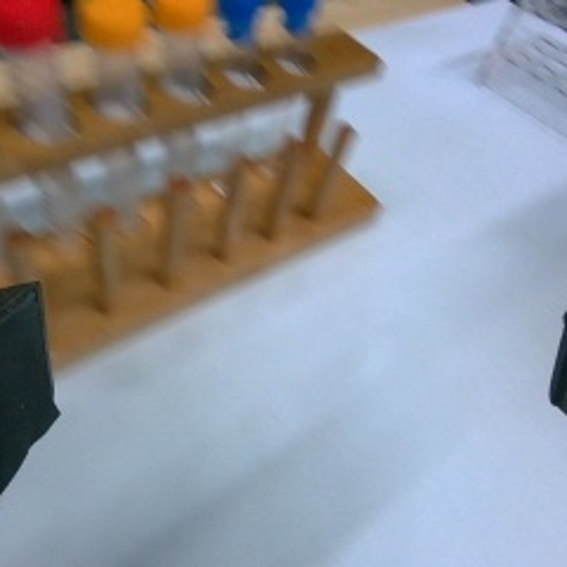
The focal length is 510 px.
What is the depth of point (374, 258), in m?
0.29
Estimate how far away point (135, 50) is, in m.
0.17
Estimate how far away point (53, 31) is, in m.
0.15
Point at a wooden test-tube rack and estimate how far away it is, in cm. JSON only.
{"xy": [209, 237], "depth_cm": 25.7}
